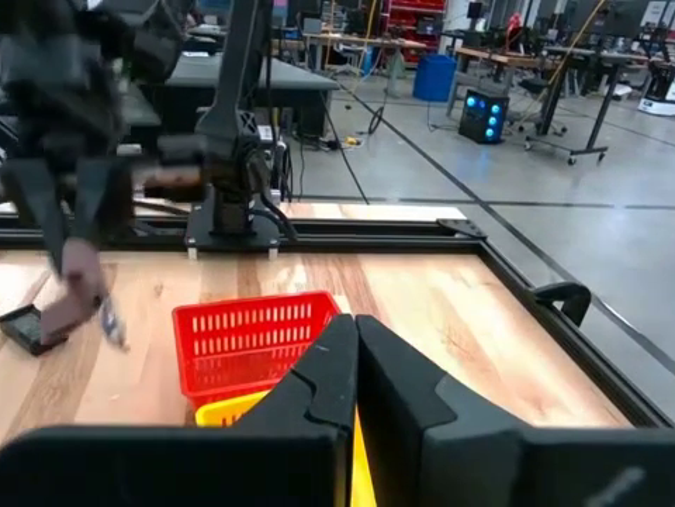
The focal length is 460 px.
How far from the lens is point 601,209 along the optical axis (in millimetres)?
3534

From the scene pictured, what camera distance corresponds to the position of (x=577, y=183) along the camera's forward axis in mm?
4026

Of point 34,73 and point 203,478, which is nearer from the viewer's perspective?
point 203,478

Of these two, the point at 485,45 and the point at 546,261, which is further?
the point at 485,45

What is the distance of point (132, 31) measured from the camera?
1.137ft

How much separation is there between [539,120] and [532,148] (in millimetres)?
307

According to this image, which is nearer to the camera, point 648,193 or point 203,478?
point 203,478

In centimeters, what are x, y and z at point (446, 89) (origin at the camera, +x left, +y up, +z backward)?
(-131.6, 199.6, -564.2)

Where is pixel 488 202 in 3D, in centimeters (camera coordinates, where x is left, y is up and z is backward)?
(-109.7, 37.5, -340.2)

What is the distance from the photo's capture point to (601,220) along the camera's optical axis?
10.925 ft

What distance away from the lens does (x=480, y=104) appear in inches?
187.18

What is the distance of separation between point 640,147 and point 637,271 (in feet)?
11.510

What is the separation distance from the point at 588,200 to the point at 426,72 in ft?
9.039

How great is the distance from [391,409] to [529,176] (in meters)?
4.351

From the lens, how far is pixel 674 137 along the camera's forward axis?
554.2 cm

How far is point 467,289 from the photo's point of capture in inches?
24.08

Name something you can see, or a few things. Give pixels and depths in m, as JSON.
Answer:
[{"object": "watch", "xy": [87, 295], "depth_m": 0.266}]

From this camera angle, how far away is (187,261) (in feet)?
1.929
